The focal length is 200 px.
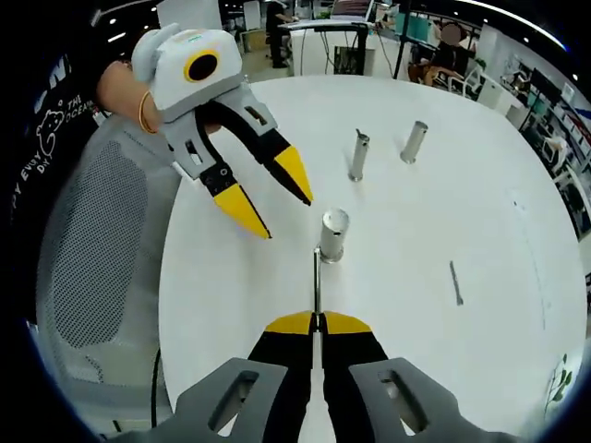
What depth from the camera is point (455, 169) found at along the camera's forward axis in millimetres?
245

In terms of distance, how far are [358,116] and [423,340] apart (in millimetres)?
349

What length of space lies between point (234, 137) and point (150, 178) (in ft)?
0.547

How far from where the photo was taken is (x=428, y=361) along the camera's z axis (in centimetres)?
13.0

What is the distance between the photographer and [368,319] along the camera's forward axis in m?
0.158

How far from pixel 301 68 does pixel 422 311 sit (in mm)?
1986

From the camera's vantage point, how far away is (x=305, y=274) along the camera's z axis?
18.0 centimetres

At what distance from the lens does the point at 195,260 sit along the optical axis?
188mm

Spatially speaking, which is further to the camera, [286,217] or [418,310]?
[286,217]

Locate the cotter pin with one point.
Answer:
(317, 281)

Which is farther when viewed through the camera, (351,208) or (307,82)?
(307,82)

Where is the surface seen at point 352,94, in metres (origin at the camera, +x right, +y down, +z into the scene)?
(0.098, -0.289, 0.355)

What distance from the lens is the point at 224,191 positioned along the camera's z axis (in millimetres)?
126

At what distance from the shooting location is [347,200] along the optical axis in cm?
21.8

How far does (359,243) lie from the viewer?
0.194m

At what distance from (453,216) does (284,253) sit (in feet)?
0.712

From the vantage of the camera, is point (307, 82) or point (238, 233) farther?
point (307, 82)

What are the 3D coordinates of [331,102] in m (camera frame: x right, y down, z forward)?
(0.048, -0.243, 0.332)
